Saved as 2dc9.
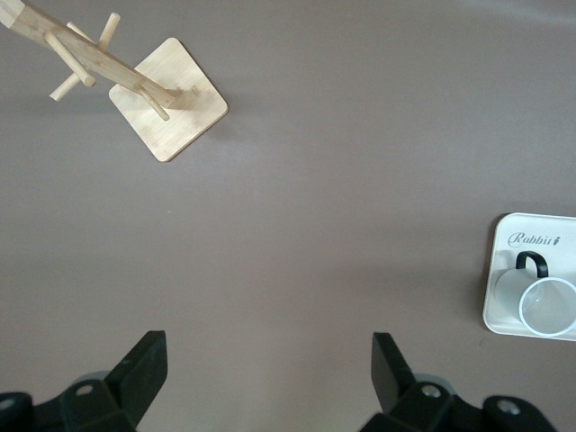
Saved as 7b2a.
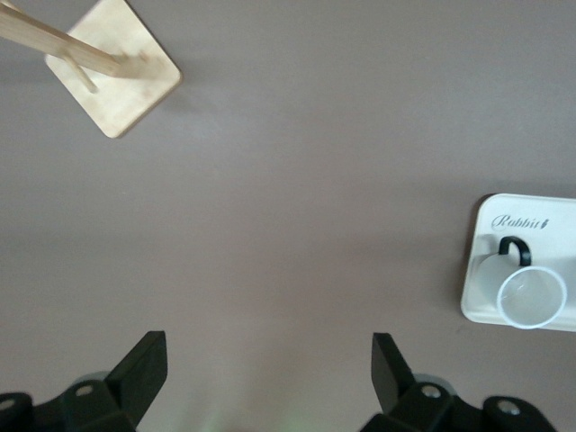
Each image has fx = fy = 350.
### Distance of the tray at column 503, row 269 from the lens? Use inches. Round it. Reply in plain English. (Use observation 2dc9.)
From the lens, the tray at column 503, row 269 is about 24 in away.

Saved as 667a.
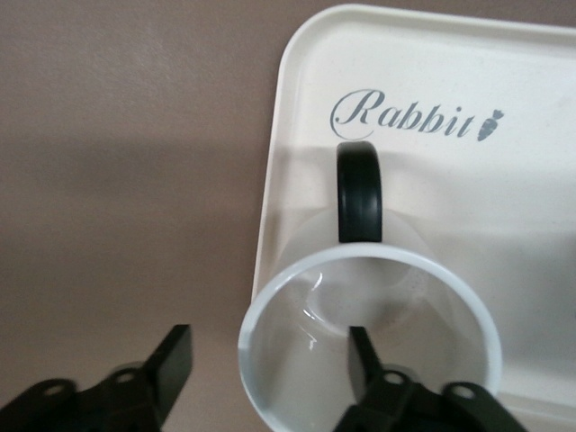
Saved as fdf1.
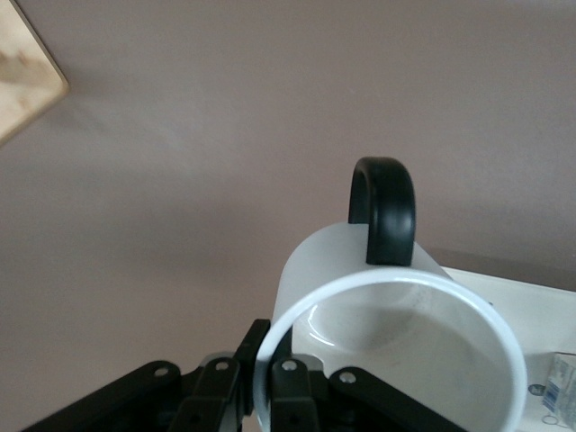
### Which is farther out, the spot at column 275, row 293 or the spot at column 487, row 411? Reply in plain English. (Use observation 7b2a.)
Given the spot at column 275, row 293 and the spot at column 487, row 411, the farther one from the lens is the spot at column 275, row 293.

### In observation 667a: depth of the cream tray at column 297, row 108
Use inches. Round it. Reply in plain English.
The distance between the lens and the cream tray at column 297, row 108 is 7 in.

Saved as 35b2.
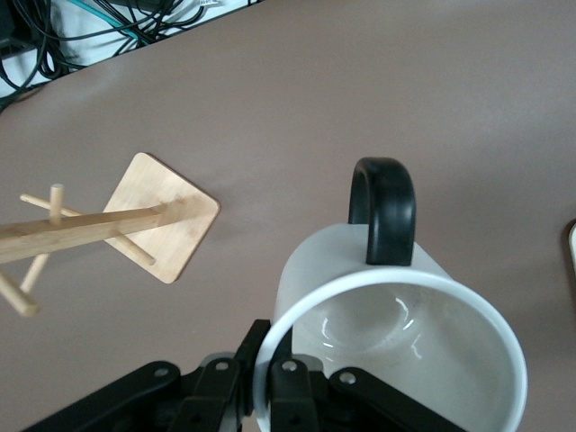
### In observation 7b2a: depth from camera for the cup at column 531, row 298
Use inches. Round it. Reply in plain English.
The depth of the cup at column 531, row 298 is 22 in.

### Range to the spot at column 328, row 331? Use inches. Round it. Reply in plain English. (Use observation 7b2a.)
Along the camera's viewing axis, the spot at column 328, row 331 is 24 in out.

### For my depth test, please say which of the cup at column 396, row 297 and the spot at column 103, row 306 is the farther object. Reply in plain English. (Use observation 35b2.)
Comparing the spot at column 103, row 306 and the cup at column 396, row 297, the more distant object is the spot at column 103, row 306.

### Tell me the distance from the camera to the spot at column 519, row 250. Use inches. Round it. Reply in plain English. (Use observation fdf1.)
The spot at column 519, row 250 has a depth from the camera of 17 in.

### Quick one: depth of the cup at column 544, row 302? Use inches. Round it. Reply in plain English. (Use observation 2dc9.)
From the lens, the cup at column 544, row 302 is about 24 in away.

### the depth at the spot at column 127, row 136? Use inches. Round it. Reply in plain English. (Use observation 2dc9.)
The spot at column 127, row 136 has a depth from the camera of 25 in.

